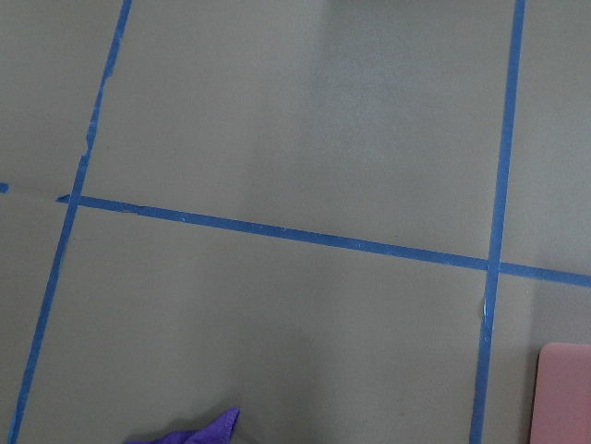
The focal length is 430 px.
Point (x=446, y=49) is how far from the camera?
42 centimetres
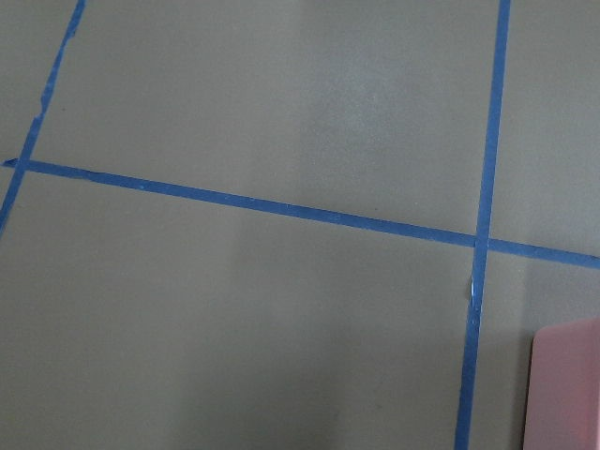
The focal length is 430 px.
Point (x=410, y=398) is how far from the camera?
32 centimetres
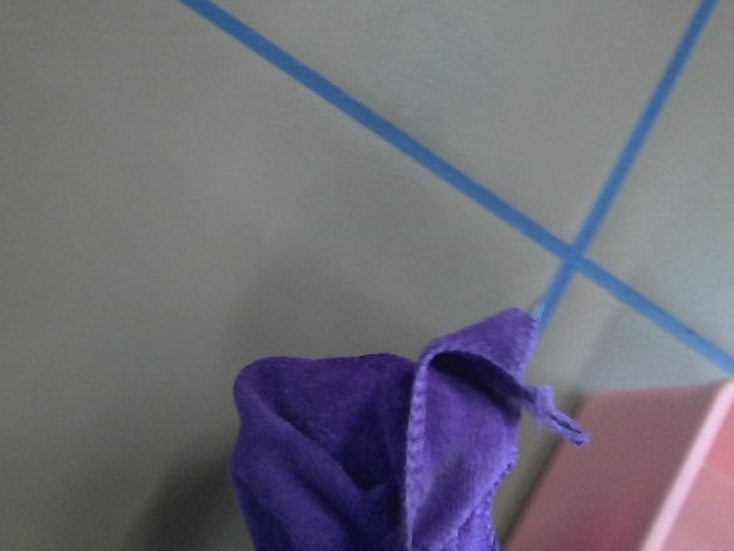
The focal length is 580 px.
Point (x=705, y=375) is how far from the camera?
35 centimetres
